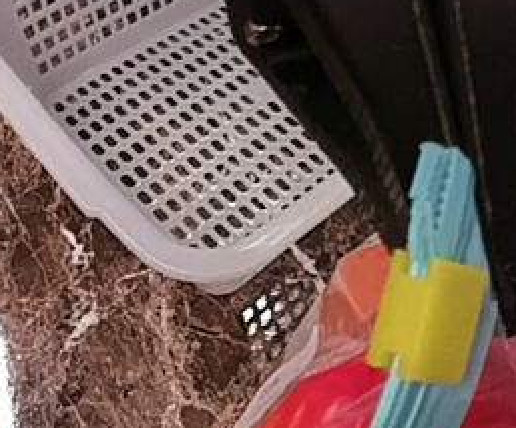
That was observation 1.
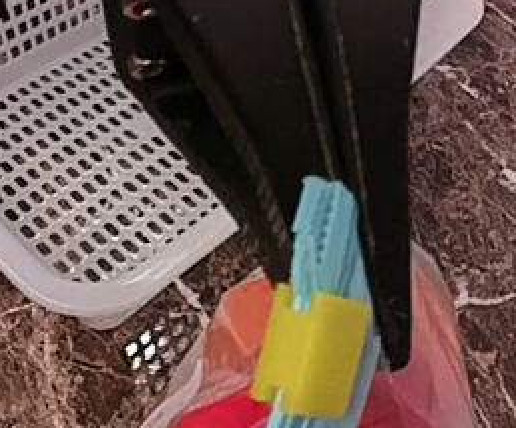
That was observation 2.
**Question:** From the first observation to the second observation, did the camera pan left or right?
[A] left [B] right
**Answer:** [B] right

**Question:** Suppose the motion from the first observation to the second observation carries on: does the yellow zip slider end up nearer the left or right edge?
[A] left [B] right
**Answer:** [A] left

